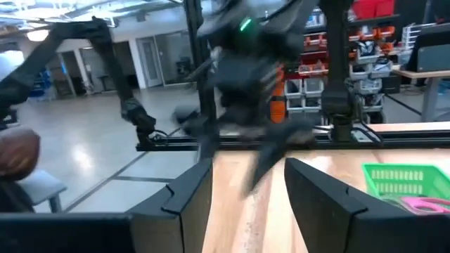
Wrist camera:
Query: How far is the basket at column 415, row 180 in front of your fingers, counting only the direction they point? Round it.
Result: 24 centimeters
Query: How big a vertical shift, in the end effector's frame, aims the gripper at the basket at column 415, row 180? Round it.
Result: down 17 centimeters
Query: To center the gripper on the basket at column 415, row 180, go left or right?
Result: right
